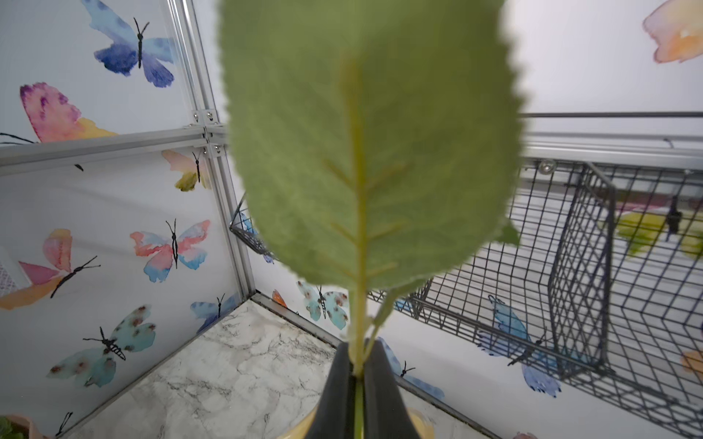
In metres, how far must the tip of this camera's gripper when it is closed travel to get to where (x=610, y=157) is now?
0.26

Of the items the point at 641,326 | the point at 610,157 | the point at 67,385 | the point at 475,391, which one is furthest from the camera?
the point at 67,385

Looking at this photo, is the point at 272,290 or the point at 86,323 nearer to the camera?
the point at 86,323

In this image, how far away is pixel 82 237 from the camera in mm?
409

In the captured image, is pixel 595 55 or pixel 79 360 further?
pixel 79 360

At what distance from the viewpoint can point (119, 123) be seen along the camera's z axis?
16.45 inches

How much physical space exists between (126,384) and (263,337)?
277 millimetres

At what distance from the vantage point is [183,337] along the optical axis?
22.80 inches

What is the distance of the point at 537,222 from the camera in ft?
0.90

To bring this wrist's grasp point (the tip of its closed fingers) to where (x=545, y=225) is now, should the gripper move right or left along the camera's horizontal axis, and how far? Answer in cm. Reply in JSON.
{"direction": "right", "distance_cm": 21.4}

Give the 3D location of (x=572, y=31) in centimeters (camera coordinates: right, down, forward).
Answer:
(19.8, -15.8, 22.2)

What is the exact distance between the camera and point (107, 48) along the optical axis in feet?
1.28

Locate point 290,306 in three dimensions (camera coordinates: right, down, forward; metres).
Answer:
(-0.157, 0.207, 0.614)

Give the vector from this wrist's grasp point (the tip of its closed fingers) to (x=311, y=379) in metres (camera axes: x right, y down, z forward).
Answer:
(-0.079, 0.230, 0.361)

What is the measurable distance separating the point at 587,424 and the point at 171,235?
2.436ft

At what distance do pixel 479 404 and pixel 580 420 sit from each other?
0.12m

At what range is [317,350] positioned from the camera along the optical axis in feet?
1.67

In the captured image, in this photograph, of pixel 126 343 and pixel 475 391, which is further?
pixel 126 343

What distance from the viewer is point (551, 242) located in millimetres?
275

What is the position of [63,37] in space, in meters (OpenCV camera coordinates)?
(-0.418, -0.243, 0.353)

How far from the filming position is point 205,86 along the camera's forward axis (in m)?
0.48

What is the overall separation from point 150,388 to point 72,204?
324 mm

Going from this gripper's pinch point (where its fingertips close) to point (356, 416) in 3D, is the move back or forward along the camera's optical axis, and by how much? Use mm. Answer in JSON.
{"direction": "back", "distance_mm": 24}

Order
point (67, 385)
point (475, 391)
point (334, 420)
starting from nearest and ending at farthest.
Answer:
point (334, 420)
point (475, 391)
point (67, 385)

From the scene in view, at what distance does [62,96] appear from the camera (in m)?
0.36

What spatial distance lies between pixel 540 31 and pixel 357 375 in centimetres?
31.5

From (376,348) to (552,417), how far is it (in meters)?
0.42
